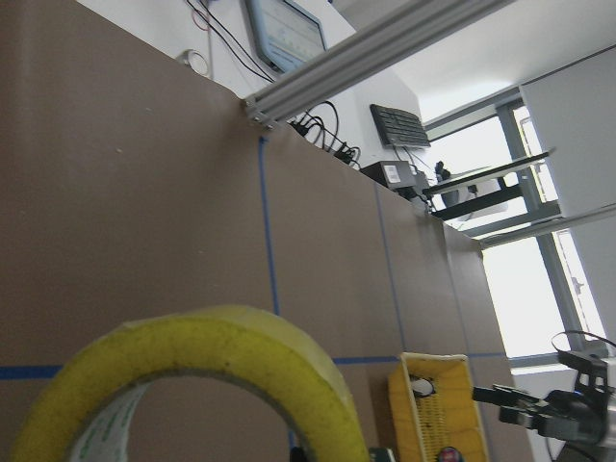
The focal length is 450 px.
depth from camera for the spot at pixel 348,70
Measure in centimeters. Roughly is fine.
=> 61 centimeters
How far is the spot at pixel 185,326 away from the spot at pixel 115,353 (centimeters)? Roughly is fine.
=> 2 centimeters
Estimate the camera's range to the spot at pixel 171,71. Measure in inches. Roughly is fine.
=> 22 inches
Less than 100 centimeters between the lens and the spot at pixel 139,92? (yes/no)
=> yes
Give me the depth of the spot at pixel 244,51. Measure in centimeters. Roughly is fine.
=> 89 centimeters
